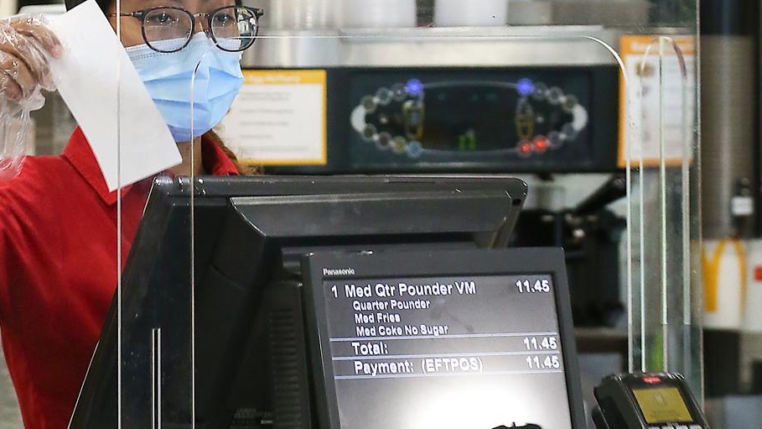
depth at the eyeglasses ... 1.7 m.
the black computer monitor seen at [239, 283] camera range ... 1.7 m.
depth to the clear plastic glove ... 1.8 m.
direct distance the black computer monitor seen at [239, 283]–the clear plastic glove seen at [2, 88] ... 0.3 m.
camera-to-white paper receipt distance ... 1.7 m.
